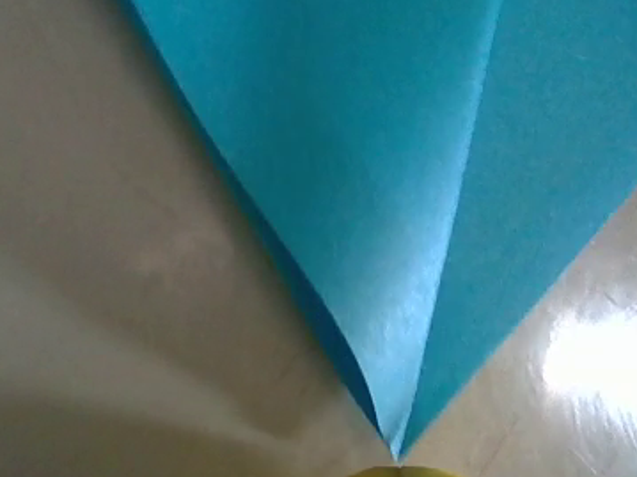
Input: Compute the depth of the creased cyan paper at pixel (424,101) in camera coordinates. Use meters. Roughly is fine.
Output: 0.08m
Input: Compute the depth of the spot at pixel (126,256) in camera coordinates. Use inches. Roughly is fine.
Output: 3in
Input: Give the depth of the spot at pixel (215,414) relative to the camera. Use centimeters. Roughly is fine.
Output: 8cm
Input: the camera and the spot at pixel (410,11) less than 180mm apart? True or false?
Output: true
